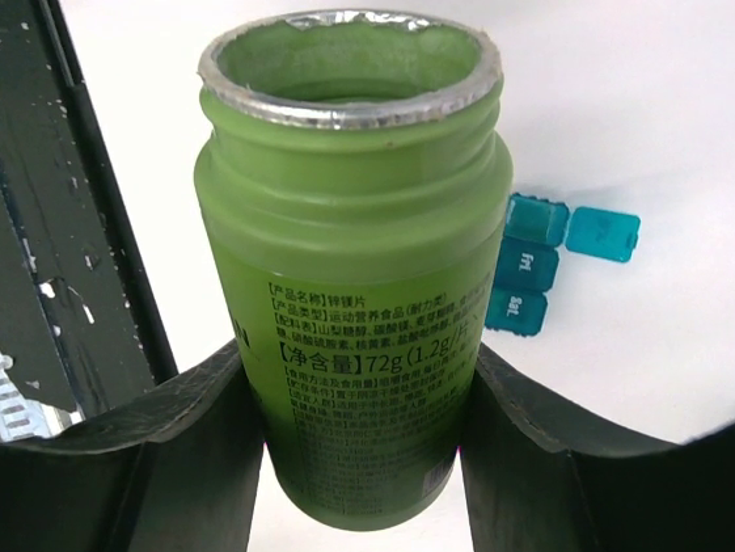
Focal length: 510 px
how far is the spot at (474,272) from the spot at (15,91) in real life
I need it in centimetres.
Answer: 38.7cm.
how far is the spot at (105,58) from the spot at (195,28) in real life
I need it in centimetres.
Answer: 6.4cm.
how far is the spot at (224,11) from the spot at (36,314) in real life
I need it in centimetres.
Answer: 24.6cm.
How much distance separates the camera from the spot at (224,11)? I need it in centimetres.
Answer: 33.0cm.
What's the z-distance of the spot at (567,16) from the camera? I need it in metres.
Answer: 0.317m.
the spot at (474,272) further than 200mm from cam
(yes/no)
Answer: No.
